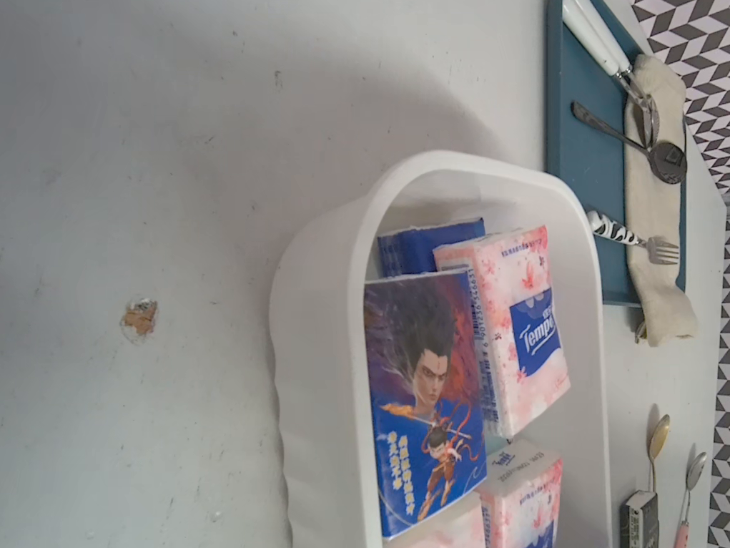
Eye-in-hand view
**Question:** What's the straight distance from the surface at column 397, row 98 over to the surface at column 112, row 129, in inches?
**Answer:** 4.9 in

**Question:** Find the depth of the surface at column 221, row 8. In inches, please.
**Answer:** 6.9 in

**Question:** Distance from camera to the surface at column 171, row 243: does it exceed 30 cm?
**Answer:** no

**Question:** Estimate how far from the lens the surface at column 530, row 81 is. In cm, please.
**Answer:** 31.8 cm

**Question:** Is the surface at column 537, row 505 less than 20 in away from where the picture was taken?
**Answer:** yes

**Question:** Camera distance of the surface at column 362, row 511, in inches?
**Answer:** 5.1 in

